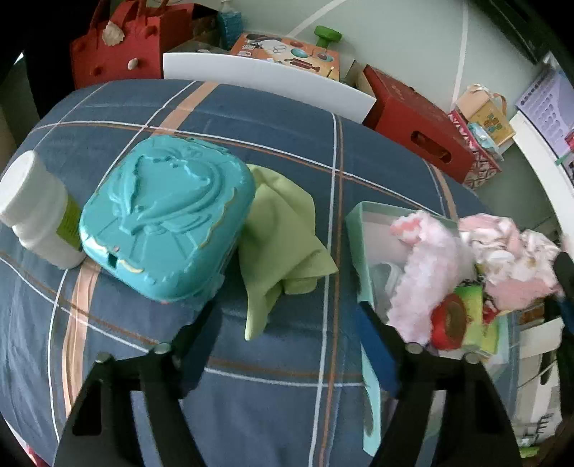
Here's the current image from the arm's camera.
(1) Give me the range from the camera to the point at (319, 175). I need it in m. Return JSON.
Solution: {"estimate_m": 0.24}
(2) Give me the range from the camera to the point at (220, 347). I need it in m. Return JSON.
Solution: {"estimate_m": 0.14}
(3) Give me the range from the camera to the point at (253, 432). I need it in m. Return JSON.
Solution: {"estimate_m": 0.12}
(4) Give me the range from the camera to the point at (379, 401). I need it in m. Return JSON.
Solution: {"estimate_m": 0.13}
(5) Give me the range from the camera to the point at (149, 279). I need it in m. Return JSON.
Solution: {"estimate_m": 0.08}
(6) Give me the range from the camera to the point at (441, 167). I need it in m. Return JSON.
Solution: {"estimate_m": 0.45}
